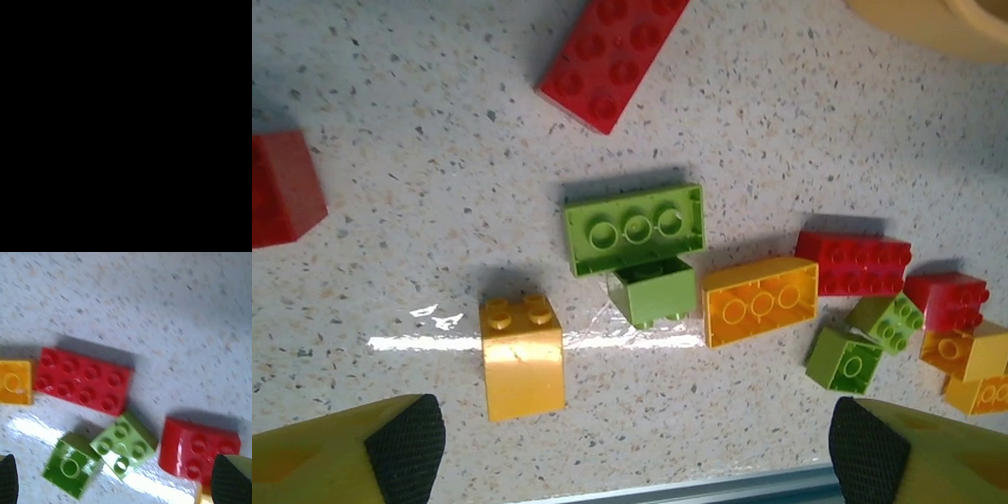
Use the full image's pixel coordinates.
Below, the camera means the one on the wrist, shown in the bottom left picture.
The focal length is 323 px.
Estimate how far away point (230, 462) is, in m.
0.081
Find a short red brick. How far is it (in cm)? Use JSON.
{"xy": [199, 447], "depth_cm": 19.4}
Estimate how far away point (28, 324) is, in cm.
24.5
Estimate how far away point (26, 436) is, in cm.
24.9
